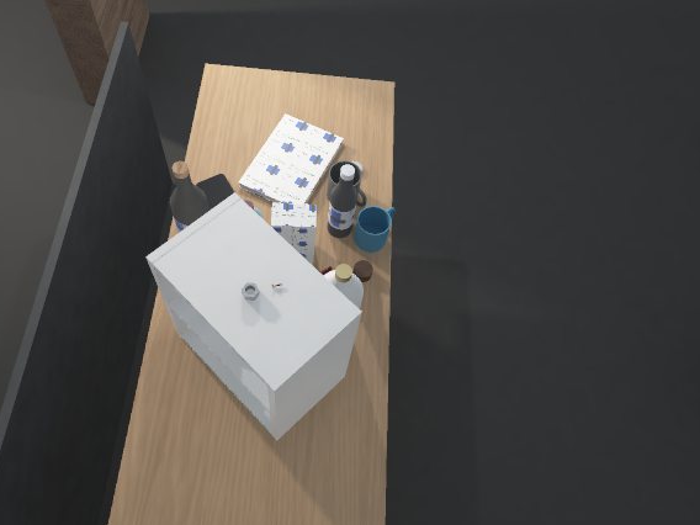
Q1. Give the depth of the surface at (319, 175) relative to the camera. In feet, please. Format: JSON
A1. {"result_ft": 5.2}

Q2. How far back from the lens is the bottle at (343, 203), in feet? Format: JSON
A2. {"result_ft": 4.6}

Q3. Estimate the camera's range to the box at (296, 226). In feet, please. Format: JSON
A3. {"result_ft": 4.3}

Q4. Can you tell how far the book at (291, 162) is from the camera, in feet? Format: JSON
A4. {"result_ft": 5.2}

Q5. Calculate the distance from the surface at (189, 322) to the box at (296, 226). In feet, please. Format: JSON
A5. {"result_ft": 1.0}

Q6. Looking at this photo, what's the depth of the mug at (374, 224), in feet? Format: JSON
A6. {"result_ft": 5.0}

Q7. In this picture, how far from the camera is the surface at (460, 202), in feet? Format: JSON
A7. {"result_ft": 7.7}

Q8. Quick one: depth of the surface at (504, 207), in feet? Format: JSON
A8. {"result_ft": 7.7}

